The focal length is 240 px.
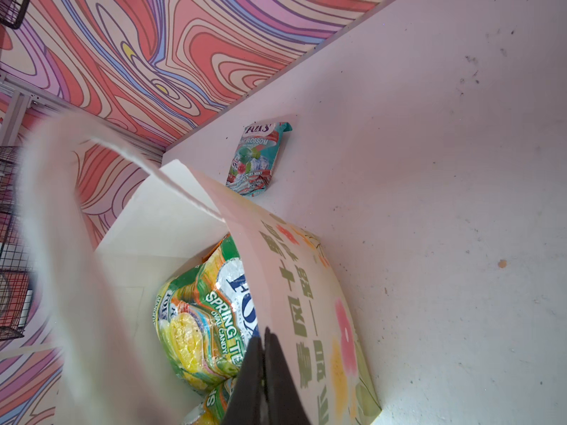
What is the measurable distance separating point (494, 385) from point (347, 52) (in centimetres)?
45.5

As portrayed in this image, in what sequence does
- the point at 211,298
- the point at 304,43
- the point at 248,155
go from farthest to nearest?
the point at 304,43 → the point at 248,155 → the point at 211,298

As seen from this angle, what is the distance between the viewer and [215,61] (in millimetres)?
527

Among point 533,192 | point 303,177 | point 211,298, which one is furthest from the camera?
point 303,177

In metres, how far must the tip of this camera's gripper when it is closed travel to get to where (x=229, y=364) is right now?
0.127

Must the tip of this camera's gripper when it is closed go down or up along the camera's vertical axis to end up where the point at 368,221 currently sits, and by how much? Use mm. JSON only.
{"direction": "up", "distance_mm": 39}

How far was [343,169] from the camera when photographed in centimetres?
37.7

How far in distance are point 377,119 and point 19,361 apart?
2.948 feet

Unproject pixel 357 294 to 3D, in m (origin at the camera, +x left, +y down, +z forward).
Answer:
(-0.095, 0.100, 0.324)

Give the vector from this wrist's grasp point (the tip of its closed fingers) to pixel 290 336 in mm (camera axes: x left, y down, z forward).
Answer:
(-14, -1, 8)

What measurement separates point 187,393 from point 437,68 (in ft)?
1.506

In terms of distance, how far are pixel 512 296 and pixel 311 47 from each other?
19.47 inches

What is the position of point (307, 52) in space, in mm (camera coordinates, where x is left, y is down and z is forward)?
(-47, -315, 506)

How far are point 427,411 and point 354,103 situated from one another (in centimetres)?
37.9

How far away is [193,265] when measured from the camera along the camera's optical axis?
23.2 centimetres

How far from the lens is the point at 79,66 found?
52.9 cm

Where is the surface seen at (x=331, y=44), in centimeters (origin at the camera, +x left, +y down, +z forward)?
(-8.7, -29.0, 45.0)

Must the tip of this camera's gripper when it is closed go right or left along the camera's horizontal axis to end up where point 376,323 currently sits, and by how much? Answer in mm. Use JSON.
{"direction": "right", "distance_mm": 122}

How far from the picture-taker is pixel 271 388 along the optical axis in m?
0.066

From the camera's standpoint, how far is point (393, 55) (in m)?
0.372

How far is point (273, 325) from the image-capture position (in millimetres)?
96

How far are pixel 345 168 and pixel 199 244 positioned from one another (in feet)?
0.818

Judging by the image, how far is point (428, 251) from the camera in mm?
291

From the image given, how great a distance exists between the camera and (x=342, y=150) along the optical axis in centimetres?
38.5

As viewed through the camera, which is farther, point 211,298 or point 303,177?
point 303,177

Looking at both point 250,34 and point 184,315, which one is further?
point 250,34

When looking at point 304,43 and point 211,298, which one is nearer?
point 211,298
